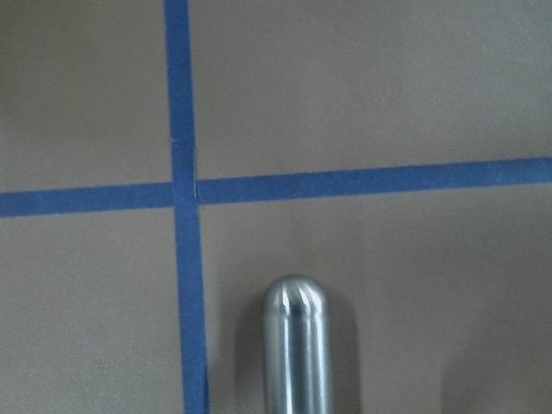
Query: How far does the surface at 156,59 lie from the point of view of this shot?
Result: 0.160 m.
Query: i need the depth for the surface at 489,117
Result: 0.155 m.
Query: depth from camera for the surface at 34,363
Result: 0.158 m.
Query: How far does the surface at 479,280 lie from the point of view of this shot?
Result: 0.154 m.
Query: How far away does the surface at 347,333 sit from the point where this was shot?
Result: 0.155 m.
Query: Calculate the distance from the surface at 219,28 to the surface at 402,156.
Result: 0.088 m.
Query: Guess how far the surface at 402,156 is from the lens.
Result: 0.156 m.
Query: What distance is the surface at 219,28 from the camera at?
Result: 0.160 m.
